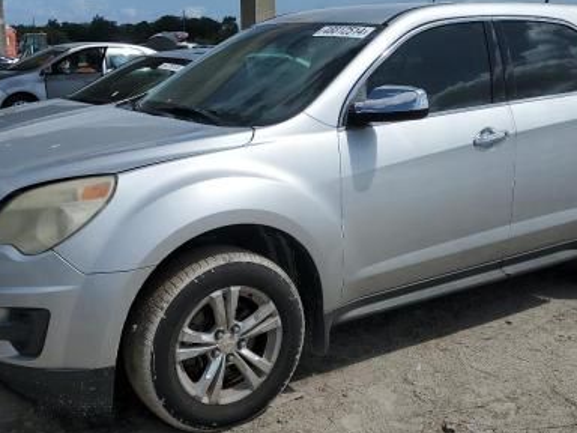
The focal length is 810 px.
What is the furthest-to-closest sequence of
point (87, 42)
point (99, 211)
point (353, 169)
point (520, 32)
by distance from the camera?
point (87, 42) → point (520, 32) → point (353, 169) → point (99, 211)

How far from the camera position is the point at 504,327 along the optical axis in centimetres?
457

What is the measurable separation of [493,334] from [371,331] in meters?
0.67

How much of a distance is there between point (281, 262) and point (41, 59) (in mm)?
10332

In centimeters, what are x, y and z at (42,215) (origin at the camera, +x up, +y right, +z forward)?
(0, -91, 302)

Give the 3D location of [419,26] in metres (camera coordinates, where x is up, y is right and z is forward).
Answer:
(0.94, 0.65, 3.98)

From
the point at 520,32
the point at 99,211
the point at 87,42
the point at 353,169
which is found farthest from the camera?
the point at 87,42

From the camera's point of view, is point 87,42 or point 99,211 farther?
point 87,42

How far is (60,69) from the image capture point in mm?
12391

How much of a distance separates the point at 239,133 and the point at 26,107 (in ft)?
15.7

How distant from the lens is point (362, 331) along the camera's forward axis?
4523mm

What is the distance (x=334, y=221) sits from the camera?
3.53m

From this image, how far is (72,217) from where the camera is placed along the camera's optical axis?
118 inches

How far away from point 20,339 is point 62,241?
0.40 meters

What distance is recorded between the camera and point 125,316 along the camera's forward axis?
9.97 ft

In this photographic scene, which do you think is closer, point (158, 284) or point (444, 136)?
point (158, 284)

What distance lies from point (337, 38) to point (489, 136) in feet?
2.97

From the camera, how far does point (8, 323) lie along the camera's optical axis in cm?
300

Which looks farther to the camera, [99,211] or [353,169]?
[353,169]

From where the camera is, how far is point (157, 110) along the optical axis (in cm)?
409

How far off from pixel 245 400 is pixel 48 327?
2.92ft

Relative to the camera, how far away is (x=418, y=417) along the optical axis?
3.52 m

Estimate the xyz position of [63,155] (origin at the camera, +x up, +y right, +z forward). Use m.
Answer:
(0.25, -0.91, 3.28)
